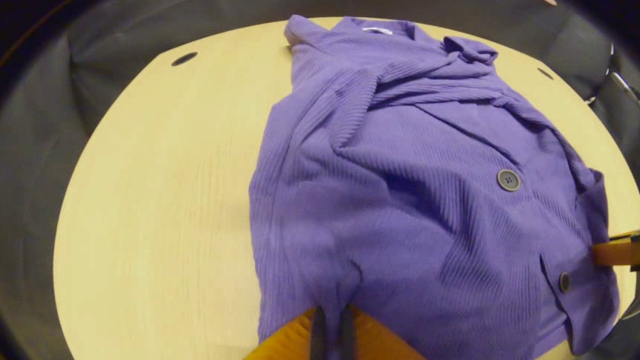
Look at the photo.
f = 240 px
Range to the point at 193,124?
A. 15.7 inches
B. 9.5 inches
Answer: B
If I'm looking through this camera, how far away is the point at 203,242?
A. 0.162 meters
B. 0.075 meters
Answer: A
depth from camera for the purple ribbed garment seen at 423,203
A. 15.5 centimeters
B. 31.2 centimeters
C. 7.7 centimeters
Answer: A
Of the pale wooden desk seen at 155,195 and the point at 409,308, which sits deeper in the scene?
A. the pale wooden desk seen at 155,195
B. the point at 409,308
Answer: A
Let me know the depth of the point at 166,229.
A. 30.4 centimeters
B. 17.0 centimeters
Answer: B
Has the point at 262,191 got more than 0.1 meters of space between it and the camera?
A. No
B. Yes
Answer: B
